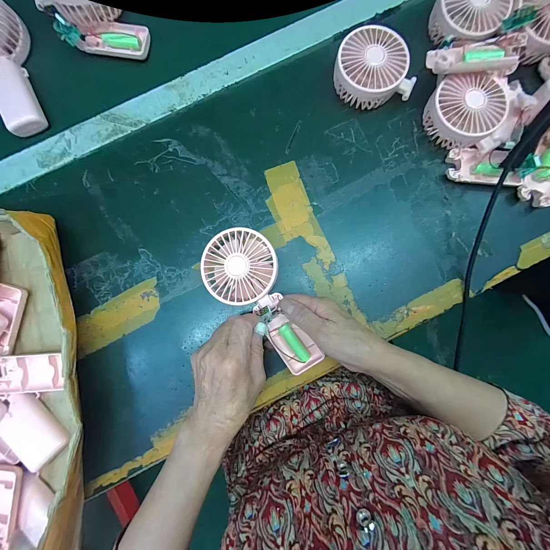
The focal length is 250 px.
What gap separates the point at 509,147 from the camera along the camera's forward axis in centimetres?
30.4

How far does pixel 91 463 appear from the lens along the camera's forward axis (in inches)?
12.27

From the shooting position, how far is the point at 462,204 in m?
0.338

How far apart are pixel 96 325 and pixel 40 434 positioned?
0.130 metres

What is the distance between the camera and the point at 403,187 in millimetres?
342

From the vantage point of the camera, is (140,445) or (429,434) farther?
(140,445)

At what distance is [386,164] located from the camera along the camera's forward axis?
345mm

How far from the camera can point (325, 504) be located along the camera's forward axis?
200 millimetres

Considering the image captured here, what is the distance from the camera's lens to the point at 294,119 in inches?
13.77

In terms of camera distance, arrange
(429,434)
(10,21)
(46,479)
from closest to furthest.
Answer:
(429,434)
(46,479)
(10,21)

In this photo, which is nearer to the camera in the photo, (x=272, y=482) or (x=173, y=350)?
(x=272, y=482)

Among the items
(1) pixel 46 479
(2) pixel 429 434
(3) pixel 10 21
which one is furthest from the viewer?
(3) pixel 10 21

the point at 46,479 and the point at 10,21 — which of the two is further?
the point at 10,21

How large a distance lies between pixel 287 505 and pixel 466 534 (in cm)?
12.4

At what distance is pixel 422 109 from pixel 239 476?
532mm

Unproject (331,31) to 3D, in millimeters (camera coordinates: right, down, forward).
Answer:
(79, -339, 354)

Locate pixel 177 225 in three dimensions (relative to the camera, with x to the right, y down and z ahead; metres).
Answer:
(-0.128, -0.065, 0.336)

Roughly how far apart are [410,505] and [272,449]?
16.1 centimetres

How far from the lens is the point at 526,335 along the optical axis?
109.2 cm

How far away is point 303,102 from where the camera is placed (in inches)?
13.81

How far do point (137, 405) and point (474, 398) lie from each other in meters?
0.382

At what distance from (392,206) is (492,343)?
1348 mm

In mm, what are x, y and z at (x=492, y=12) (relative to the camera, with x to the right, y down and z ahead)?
(274, -330, 321)
